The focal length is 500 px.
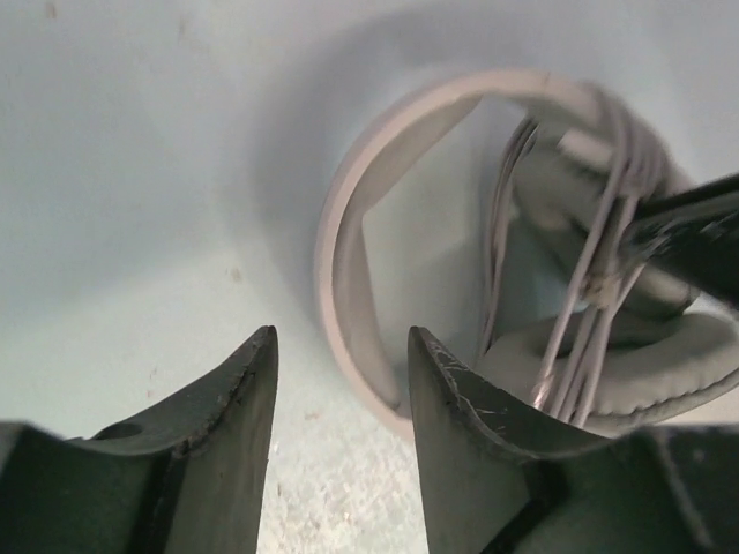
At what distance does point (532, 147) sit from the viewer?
249mm

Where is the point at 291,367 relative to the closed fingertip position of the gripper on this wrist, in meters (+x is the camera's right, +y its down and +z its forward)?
(-0.030, 0.025, 0.088)

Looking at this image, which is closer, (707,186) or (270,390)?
(270,390)

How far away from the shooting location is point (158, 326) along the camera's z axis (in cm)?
21.4

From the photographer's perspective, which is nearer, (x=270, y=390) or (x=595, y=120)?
(x=270, y=390)

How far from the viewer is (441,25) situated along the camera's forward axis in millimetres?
274

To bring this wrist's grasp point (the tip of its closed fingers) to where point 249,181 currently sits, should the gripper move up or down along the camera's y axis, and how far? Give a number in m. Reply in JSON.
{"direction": "up", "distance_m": 0.063}

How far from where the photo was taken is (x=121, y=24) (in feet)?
0.692

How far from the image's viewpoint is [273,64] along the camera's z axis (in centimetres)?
23.7

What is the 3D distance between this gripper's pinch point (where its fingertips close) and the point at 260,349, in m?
0.036

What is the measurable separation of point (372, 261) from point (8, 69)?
17.7 centimetres

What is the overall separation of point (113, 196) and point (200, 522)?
0.583 feet

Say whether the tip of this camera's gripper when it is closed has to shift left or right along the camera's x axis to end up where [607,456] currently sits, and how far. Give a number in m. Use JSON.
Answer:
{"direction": "right", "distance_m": 0.028}

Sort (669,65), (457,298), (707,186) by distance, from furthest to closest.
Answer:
(669,65)
(457,298)
(707,186)

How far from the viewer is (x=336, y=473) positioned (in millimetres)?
244

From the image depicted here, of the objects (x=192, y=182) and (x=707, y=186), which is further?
(x=192, y=182)

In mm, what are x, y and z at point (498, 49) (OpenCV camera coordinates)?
(74, -132, 289)

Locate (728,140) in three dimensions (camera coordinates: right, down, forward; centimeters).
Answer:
(26.0, -9.9, 36.7)

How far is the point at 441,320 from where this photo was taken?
10.63 inches

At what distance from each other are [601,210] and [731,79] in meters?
0.267

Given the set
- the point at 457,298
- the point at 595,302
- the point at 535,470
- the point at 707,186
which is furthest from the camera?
the point at 457,298

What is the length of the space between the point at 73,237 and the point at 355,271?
119 millimetres

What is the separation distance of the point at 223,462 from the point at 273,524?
175 millimetres

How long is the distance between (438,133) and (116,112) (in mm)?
138

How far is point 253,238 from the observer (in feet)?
0.759

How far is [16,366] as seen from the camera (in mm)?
192

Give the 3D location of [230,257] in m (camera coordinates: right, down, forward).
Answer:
(-0.064, -0.009, 0.227)
